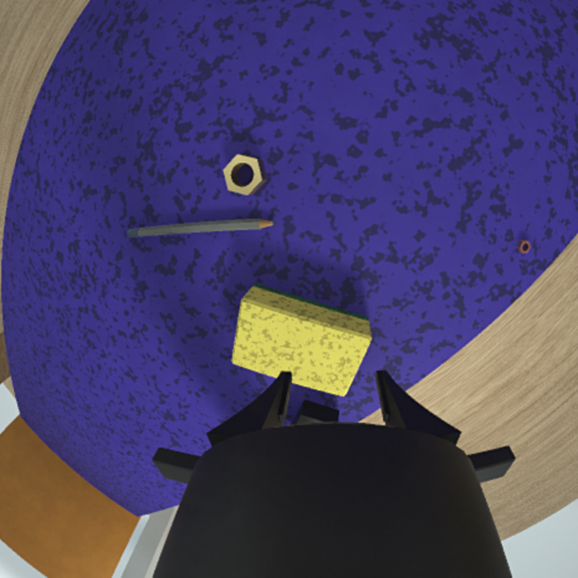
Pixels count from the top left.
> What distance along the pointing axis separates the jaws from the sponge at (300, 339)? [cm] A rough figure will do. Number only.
9
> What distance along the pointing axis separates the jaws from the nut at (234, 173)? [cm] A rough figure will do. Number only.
11
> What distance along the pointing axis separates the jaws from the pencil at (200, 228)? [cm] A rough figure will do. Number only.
11
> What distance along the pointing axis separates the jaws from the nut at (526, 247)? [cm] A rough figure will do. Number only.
10
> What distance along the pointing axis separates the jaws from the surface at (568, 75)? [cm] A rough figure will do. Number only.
10
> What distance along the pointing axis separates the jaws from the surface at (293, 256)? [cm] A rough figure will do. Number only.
12
